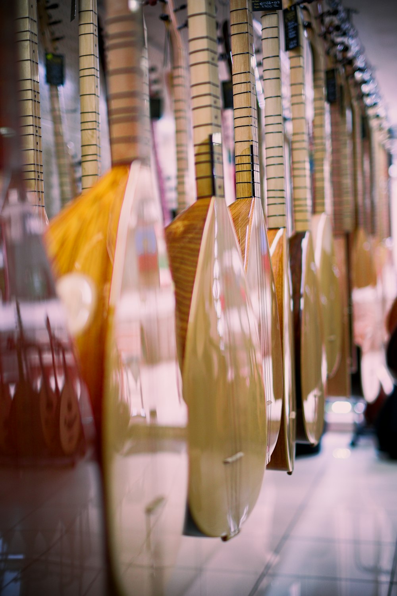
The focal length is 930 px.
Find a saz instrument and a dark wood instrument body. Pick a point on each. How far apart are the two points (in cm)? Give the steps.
Saz instrument: pixel (279, 237), depth ~ 159.0 cm
Dark wood instrument body: pixel (288, 353), depth ~ 153.0 cm
Offset across the image ~ 19.5 cm
Depth offset = 159.0 - 153.0 = 6.0 cm
Distance = sqrt(offset across the image**2 + depth offset**2) = sqrt(19.5**2 + 6.0**2) = 20.4 cm
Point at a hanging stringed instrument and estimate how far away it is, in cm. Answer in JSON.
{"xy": [139, 338], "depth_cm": 112.5}
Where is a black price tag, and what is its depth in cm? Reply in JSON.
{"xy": [291, 28], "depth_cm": 172.4}
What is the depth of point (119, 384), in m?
1.093
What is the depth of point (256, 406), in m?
1.346
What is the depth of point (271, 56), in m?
1.562
